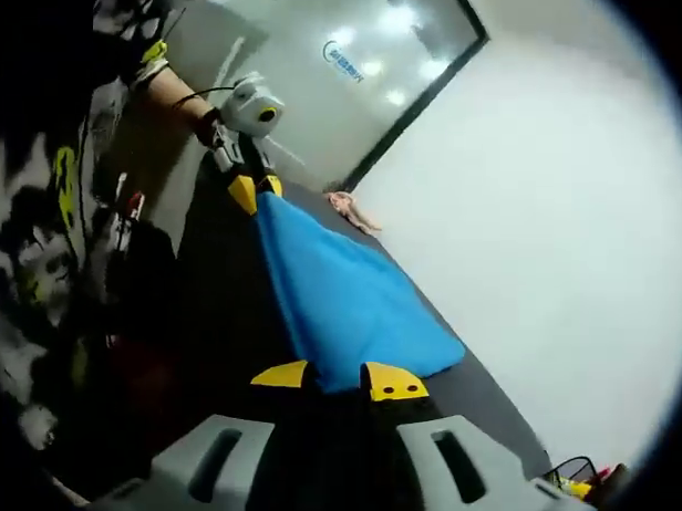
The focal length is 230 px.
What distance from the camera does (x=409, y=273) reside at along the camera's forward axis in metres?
0.799

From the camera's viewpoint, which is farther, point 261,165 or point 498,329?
point 498,329

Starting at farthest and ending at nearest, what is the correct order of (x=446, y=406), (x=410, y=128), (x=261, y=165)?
(x=410, y=128), (x=261, y=165), (x=446, y=406)

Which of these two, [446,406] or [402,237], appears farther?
[402,237]

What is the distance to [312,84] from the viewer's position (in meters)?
0.791

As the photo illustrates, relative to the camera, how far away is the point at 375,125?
103.3 centimetres

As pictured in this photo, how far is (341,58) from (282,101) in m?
0.330

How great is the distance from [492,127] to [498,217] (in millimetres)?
430

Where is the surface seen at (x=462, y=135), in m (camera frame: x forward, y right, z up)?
(0.809, 0.521, 0.515)

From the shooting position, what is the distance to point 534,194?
546mm

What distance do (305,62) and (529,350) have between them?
1269 millimetres

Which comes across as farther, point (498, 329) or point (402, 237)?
point (402, 237)

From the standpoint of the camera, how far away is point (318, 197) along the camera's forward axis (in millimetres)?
799

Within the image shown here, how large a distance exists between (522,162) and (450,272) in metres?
0.496

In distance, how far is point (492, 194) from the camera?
66.0cm

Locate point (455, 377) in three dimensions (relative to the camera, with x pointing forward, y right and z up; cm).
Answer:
(29.4, 17.7, -18.9)

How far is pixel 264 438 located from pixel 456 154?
1.017 m

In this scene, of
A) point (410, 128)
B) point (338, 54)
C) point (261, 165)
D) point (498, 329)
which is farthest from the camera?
point (410, 128)

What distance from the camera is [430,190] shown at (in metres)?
0.848

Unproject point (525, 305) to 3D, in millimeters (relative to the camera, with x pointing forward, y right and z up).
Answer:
(489, 512, -141)

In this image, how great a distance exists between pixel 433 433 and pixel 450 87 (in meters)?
1.426

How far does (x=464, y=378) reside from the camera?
1.034 ft

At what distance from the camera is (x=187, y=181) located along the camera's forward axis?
33.96 inches
